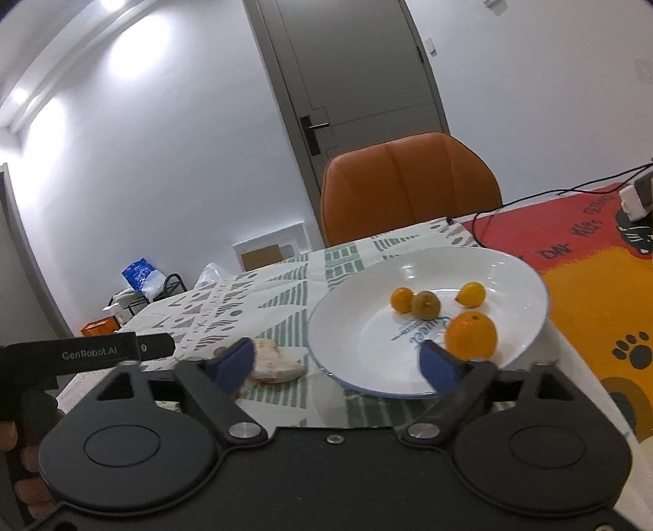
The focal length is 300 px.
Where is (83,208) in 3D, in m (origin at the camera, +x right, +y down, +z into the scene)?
(-1.934, -0.471, 1.705)

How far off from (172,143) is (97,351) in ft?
6.18

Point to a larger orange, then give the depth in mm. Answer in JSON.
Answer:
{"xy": [470, 335], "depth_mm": 196}

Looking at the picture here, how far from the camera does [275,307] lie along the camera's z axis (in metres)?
0.40

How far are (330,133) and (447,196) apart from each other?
41.15 inches

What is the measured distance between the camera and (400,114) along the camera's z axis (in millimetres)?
1545

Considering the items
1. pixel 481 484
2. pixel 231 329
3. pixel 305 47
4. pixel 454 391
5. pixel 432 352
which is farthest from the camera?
pixel 305 47

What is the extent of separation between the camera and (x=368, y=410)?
8.13 inches

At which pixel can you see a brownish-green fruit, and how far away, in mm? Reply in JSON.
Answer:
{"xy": [425, 304], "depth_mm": 266}

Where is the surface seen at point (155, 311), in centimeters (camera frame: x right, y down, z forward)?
(-37.6, 8.8, 55.3)

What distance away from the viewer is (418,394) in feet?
0.53

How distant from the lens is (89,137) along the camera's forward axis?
151.0 cm

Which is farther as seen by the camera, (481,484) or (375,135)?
(375,135)

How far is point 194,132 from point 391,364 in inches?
72.52

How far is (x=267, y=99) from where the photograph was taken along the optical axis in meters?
1.51

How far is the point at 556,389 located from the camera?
6.6cm

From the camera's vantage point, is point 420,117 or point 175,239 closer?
point 420,117

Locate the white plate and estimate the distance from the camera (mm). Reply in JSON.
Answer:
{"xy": [526, 286], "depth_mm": 224}

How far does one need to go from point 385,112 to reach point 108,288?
7.825 feet

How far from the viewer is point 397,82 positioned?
4.829 feet
